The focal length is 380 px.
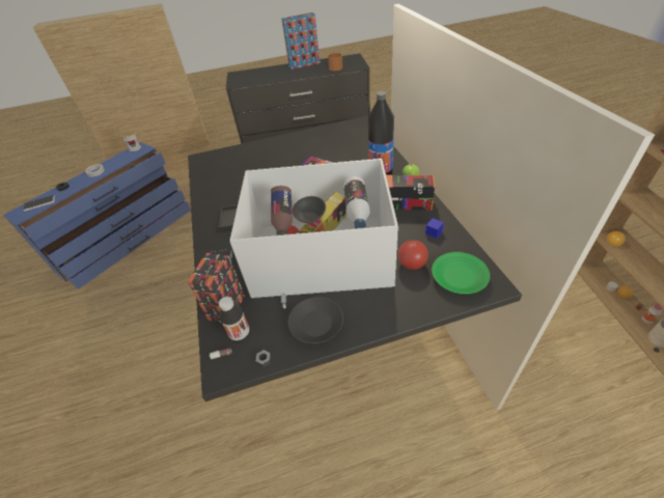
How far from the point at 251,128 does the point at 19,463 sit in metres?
2.056

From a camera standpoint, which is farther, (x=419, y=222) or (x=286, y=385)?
(x=286, y=385)

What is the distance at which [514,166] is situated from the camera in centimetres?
107.9

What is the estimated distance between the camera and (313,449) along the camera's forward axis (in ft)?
5.030

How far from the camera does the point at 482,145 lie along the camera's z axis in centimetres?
119.3

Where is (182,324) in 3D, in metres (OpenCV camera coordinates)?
(-0.799, 0.401, 2.027)

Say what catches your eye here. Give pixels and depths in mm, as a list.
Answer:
- bottle (281, 209): 1004 mm
- box (411, 191): 1221 mm

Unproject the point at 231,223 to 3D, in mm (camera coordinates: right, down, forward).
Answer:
(-341, -87, 1296)

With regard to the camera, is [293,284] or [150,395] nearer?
[293,284]

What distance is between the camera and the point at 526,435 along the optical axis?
1507mm

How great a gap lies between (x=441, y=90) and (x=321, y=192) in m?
0.590

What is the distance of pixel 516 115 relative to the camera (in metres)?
1.017

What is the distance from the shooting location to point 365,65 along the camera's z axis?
7.761 ft

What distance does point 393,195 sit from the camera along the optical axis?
1240mm

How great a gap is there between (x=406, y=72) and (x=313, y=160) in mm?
537

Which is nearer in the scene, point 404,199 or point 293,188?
point 293,188

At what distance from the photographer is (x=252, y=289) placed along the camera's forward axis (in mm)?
1039

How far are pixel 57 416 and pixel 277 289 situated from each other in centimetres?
143.8
